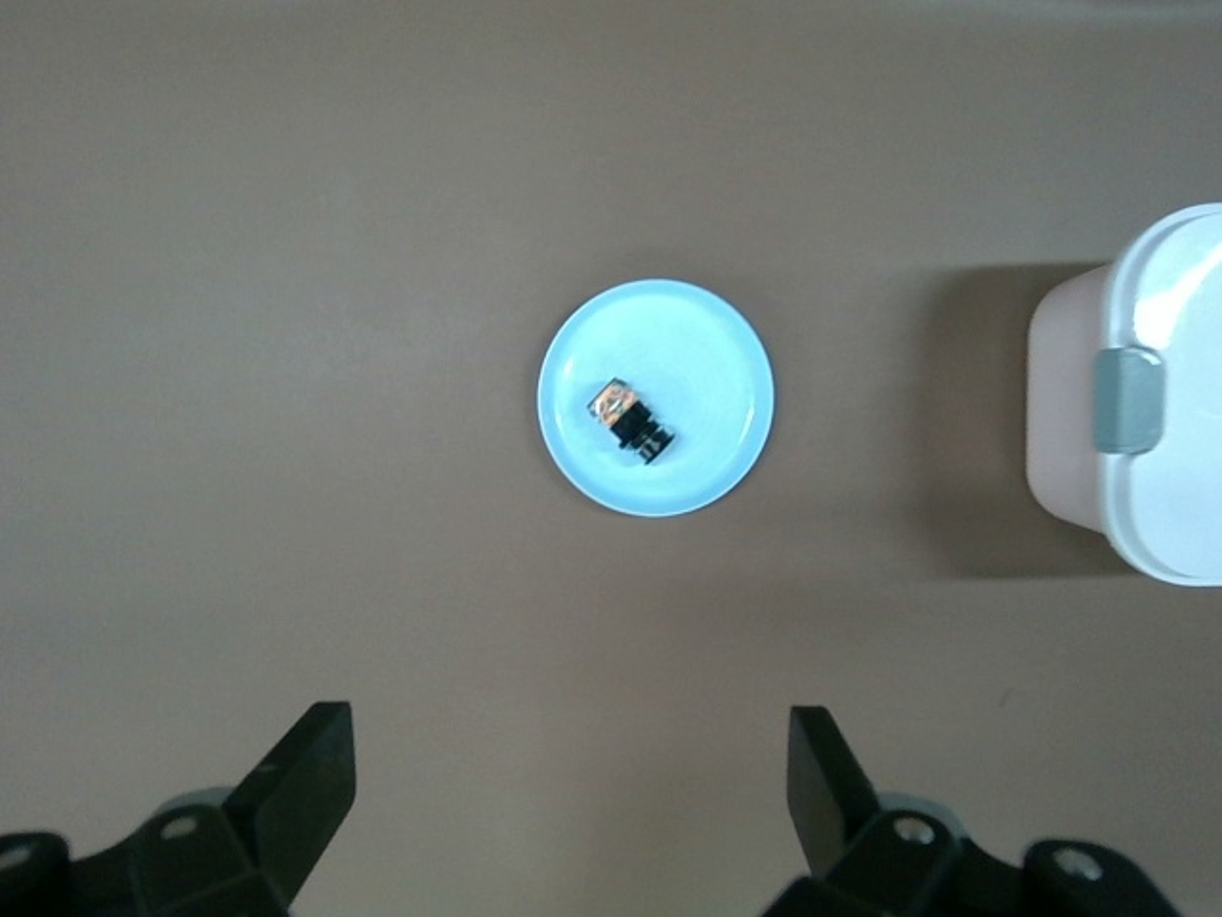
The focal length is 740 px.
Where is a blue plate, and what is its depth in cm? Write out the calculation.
Position in the image: (673, 339)
Edges: (656, 279), (656, 516)
Size in pixels = 516 − 279 = 237 px
Real size ≈ 18.7 cm
Distance from the camera = focal length × real size ÷ size in pixels = 740 × 18.7 ÷ 237 = 58.4 cm
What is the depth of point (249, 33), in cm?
57.6
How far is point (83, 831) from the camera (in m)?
0.628
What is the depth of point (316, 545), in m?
0.611
